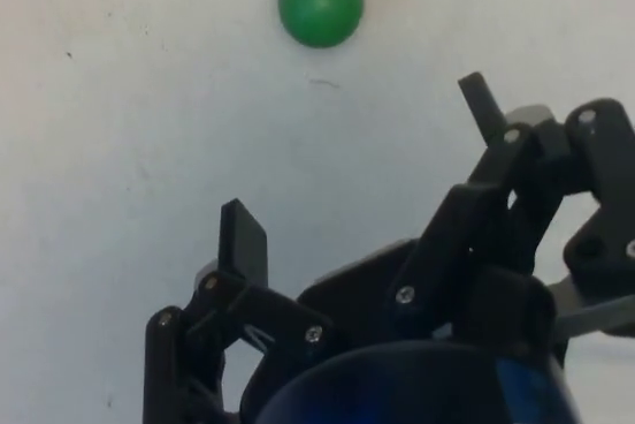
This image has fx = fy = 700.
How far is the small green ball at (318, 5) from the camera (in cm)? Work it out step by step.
Actual size ≈ 4.2 cm
Edge pixels: (278, 5), (364, 5)
Size in the image = 364 − 278 = 86 px
Distance from the camera = focal length × actual size ÷ size in the image = 700 × 4.2 ÷ 86 = 34.2 cm
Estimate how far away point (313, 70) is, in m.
0.41
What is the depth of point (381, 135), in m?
0.43
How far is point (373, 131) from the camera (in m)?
0.43
